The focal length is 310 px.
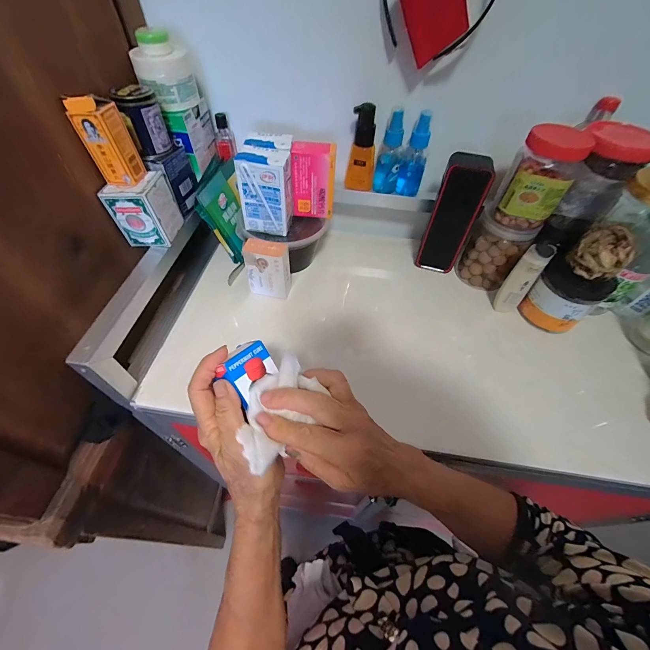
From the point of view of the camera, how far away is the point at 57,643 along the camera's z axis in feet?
3.91

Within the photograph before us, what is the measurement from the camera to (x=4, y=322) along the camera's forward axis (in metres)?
0.28

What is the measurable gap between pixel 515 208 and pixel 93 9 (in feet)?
1.75

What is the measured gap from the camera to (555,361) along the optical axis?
17.40 inches

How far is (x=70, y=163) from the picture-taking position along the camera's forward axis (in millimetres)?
323

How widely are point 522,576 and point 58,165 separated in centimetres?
59.4

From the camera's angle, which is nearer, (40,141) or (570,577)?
(570,577)

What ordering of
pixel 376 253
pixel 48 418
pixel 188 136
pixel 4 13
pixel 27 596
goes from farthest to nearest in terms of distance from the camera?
pixel 27 596
pixel 376 253
pixel 188 136
pixel 48 418
pixel 4 13

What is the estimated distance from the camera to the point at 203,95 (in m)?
0.45

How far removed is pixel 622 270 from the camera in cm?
41.9

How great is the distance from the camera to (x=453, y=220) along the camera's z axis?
47.7cm

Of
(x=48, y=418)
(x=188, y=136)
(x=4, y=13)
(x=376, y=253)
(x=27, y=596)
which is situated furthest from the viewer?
(x=27, y=596)

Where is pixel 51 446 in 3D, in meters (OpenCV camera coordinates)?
(-0.305, 0.136, 0.344)

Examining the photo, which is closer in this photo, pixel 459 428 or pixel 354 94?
pixel 459 428

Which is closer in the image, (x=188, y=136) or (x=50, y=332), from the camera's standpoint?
(x=50, y=332)

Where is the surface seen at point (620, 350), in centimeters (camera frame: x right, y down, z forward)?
(43.0, 3.7, 45.0)

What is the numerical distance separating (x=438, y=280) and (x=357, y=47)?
1.141 feet

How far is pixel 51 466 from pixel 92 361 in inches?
5.75

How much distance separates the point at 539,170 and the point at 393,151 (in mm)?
198

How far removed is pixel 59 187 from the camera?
0.32 m

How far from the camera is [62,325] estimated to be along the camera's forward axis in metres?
0.33

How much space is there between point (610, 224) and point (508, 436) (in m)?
0.30

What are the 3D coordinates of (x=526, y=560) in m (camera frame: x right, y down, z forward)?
(0.187, 0.219, 0.287)
